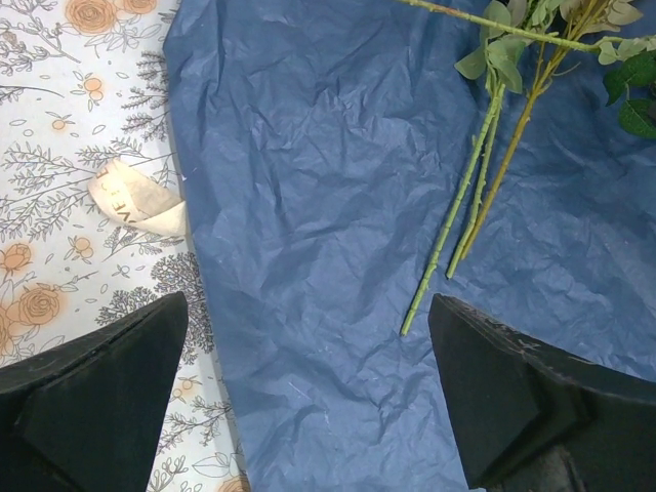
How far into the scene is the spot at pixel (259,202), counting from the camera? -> ~34.5 cm
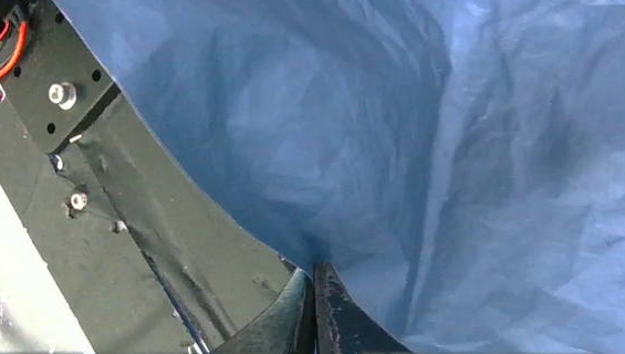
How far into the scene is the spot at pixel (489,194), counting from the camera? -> ~18.0 cm
